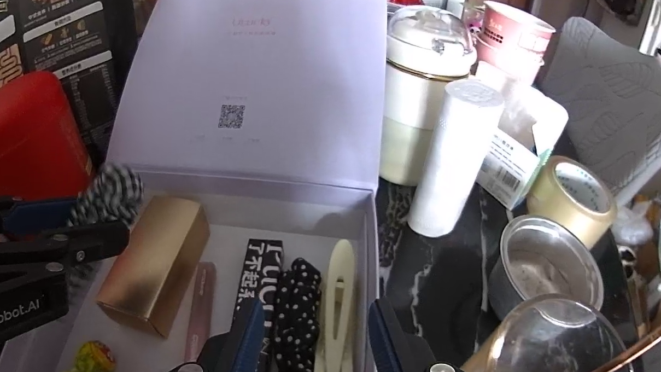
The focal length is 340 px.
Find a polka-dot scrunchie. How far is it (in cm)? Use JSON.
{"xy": [299, 326], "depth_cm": 19.5}
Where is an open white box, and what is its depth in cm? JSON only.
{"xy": [371, 283], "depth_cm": 19.4}
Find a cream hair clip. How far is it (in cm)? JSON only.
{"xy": [337, 326], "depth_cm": 20.0}
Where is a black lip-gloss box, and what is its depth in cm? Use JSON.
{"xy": [263, 266], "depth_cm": 22.8}
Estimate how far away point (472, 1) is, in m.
2.688
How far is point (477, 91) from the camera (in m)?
0.205
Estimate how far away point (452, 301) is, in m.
0.240
